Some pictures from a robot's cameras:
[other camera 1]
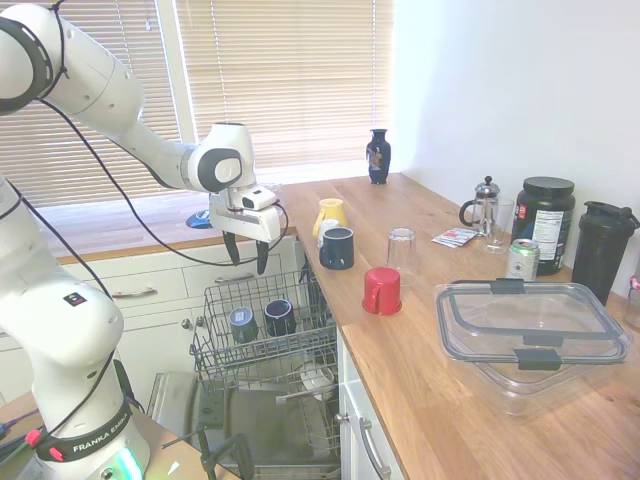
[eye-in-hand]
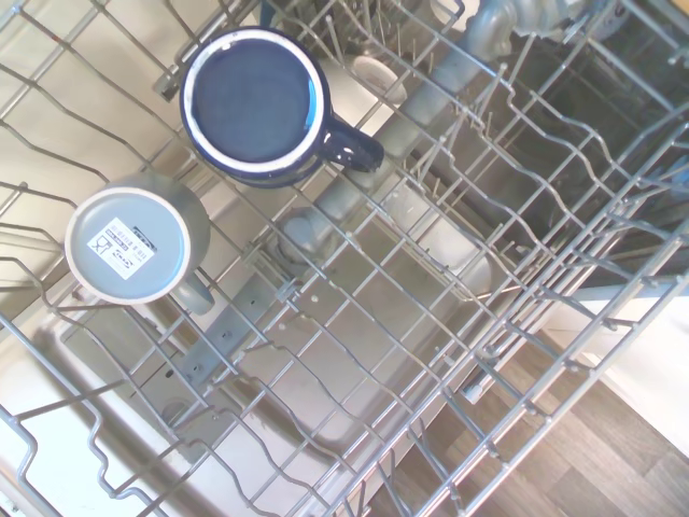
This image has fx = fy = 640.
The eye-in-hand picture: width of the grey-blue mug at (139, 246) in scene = 95 millimeters
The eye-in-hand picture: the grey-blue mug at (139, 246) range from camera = 416 millimeters
